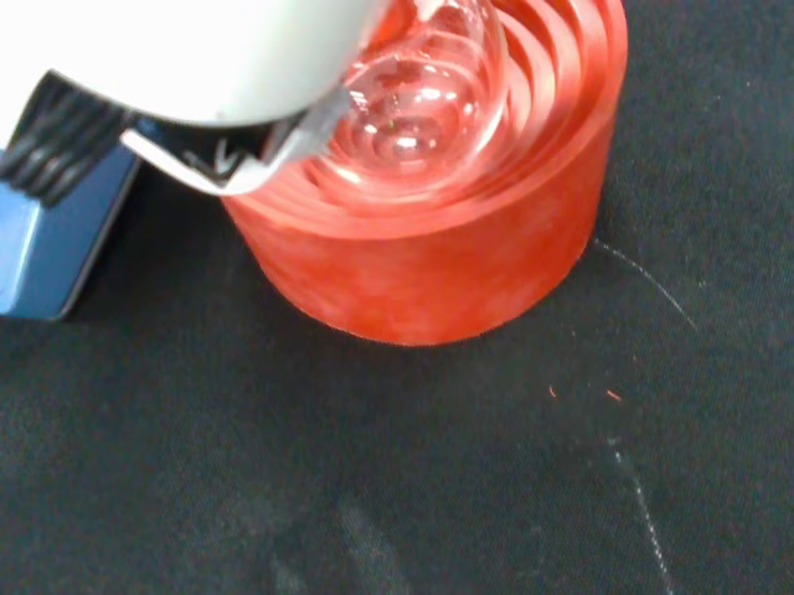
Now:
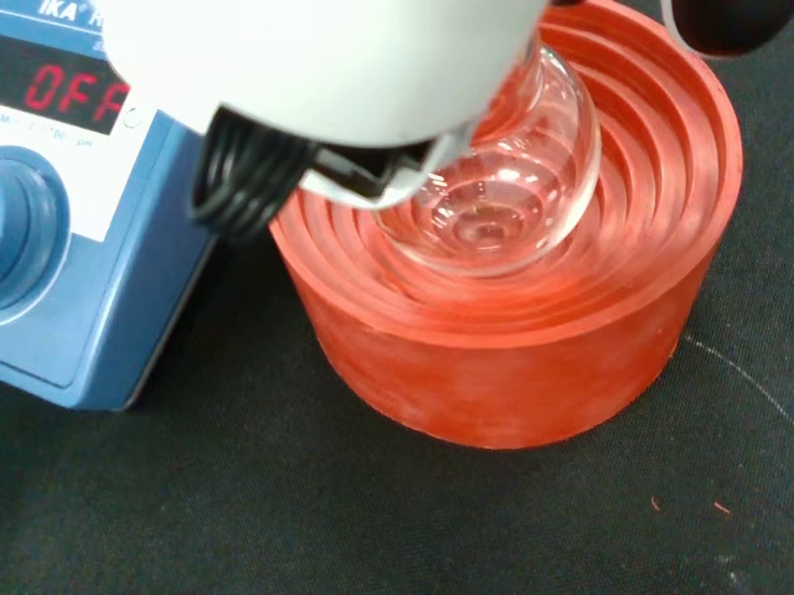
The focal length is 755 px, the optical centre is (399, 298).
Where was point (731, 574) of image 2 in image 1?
[617, 454]
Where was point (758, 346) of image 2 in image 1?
[661, 248]
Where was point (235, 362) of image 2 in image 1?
[171, 272]
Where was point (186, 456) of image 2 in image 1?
[124, 358]
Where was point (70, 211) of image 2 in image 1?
out of view
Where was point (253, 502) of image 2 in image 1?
[185, 398]
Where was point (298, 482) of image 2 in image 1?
[227, 379]
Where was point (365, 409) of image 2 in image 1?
[292, 313]
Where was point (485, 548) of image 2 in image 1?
[396, 433]
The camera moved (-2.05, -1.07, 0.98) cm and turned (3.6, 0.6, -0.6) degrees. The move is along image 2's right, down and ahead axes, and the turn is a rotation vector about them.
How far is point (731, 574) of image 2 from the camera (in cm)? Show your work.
Match in image 1: (617, 454)
Lens distortion: small
With the camera's turn undone = (617, 454) rotated by (-3.6, -0.6, 0.6) degrees = (610, 506)
Disparity in x = 610 - 731 = -121 px
Pixels from centre = 610 - 399 = 211 px
Depth = (focal length * move right - pixels from centre * move ahead) / disparity = (755 * (-2.05) - 211 * 0.98) / (-121) = (-1547.75 - 206.78) / (-121) = -1754.53 / (-121) = 14.5 cm
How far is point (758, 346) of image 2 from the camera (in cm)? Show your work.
Match in image 1: (661, 248)
Lens distortion: small
With the camera's turn undone = (661, 248) rotated by (-3.6, -0.6, 0.6) degrees = (652, 298)
Disparity in x = 652 - 758 = -106 px
Pixels from centre = 652 - 399 = 253 px
Depth = (focal length * move right - pixels from centre * move ahead) / disparity = (755 * (-2.05) - 253 * 0.98) / (-106) = (-1547.75 - 247.94) / (-106) = -1795.69 / (-106) = 16.9 cm
